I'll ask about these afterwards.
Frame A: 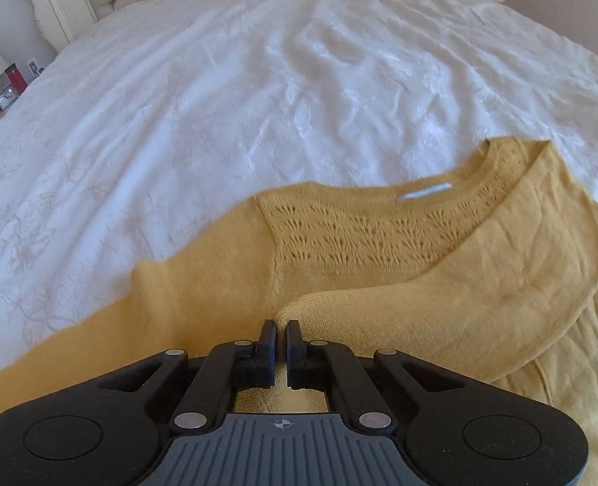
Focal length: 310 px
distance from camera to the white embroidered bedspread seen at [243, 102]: 0.379 metres
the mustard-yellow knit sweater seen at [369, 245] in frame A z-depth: 0.238 metres
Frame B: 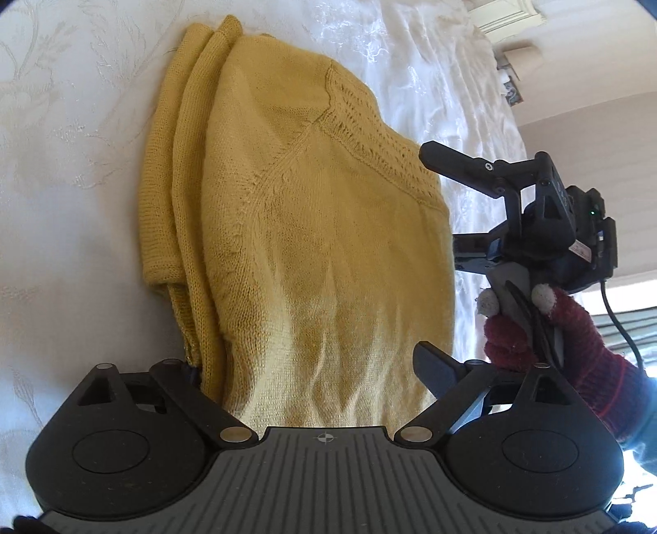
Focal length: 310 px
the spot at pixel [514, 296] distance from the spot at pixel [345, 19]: 0.289 metres
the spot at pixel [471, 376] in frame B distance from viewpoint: 0.084 metres
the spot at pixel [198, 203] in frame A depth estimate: 0.283 metres
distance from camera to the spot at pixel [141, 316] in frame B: 0.098 metres
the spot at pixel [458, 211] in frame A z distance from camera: 0.244 metres
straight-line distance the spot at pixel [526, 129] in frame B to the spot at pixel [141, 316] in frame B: 2.660 metres
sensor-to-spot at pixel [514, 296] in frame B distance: 0.179 metres
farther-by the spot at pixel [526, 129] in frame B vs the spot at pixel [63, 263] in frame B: 1.753 metres
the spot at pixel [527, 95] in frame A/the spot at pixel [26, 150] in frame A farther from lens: The spot at pixel [26, 150] in frame A
